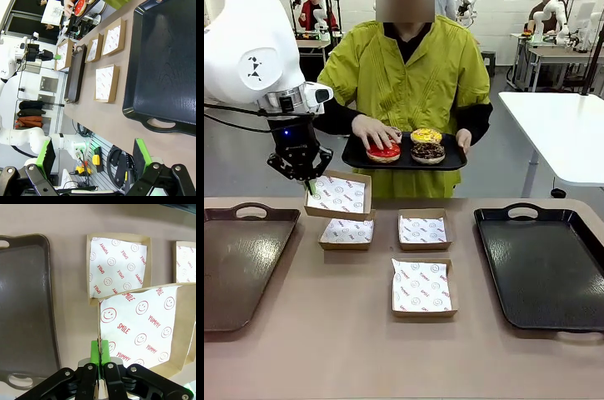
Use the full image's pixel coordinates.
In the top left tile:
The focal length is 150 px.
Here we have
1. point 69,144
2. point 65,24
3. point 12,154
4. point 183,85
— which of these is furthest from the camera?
point 12,154

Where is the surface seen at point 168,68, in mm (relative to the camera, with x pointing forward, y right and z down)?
(338, 178, -75)

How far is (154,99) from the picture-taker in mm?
369

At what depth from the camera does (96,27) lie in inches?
32.89

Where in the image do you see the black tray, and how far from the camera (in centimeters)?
(175, 61), 32.0 centimeters

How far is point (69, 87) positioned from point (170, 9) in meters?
0.90

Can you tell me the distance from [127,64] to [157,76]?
0.16 metres

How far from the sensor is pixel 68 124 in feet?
12.62

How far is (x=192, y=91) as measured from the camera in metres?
0.27

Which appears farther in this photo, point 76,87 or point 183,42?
point 76,87

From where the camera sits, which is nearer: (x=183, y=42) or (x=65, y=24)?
(x=183, y=42)

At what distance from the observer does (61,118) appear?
4258 mm

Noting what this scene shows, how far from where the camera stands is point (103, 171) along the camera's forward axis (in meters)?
0.78

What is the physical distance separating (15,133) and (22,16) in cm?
397.3

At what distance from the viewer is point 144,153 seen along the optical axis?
0.342 ft

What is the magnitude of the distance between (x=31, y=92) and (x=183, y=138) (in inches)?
158.78

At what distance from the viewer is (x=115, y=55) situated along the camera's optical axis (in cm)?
59.2

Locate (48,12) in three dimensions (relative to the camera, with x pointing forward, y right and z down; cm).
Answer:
(255.3, -98.5, -174.4)
